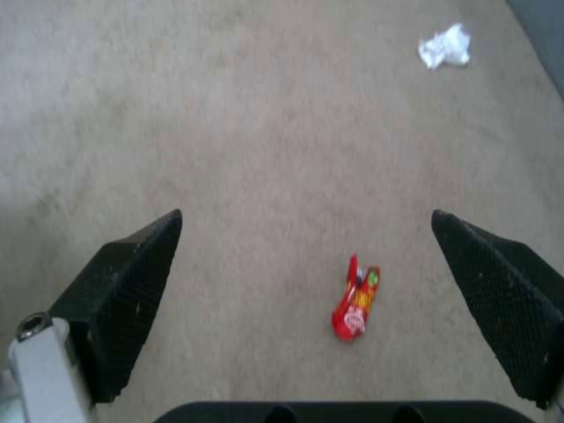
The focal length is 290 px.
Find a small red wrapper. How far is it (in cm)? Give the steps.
Pixel: (356, 301)
Edge pixels: (343, 295), (371, 305)
Apparent span = √((371 - 343)² + (305 - 295)²) = 30 px
True span ≈ 3.1 cm
Distance = focal length · true span / apparent span = 290 · 3.1 / 30 = 30.0 cm
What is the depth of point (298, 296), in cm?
31.1
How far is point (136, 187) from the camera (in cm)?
35.0
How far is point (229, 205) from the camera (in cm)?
35.1
